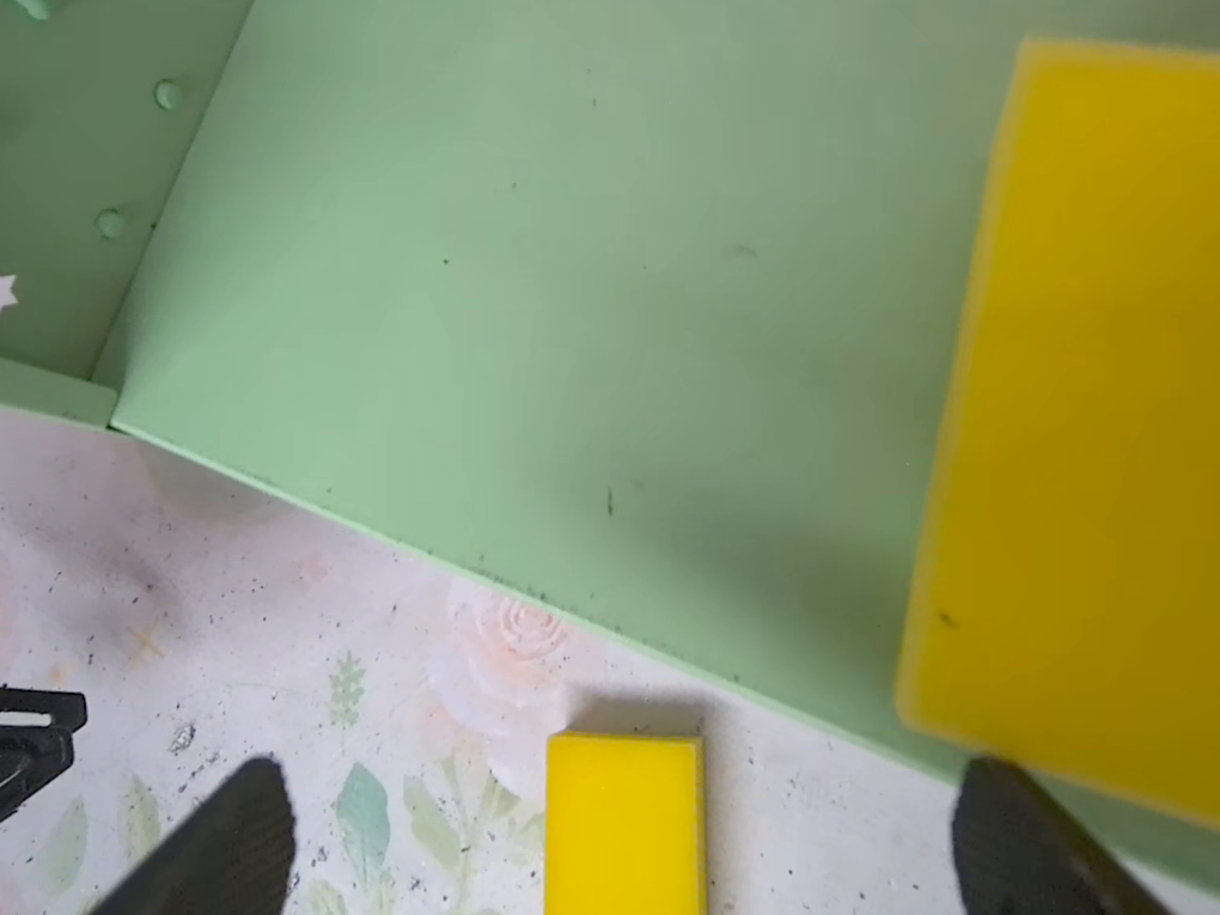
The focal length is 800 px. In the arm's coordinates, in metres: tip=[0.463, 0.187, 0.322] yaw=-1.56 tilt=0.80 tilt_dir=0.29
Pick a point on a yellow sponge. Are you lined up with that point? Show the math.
Yellow sponge: pixel (626, 865)
Where the gripper would land if lowered vertically: (675, 754)
Offset right in the picture ≈ -0.077 m
Offset up in the picture ≈ -0.081 m
Picture right, in the arm's axes = (cos(yaw), sin(yaw)) = (cos(-1.56), sin(-1.56)) = (0.011, -1.000)
Picture up, in the arm's axes = (-sin(yaw), cos(yaw)) = (1.000, 0.011)
Move = offset right · picture right + offset up · picture up = -0.077 · (0.011, -1.000) + (-0.081) · (1.000, 0.011) = (-0.082, 0.076) m
Goal = tip + move = (0.463, 0.187) + (-0.082, 0.076) = (0.381, 0.263) m
Distance to move = √((-0.082)² + 0.076²) = 0.112 m
Lined up (within 0.02 m)? 0.112 ≥ 0.02, so no
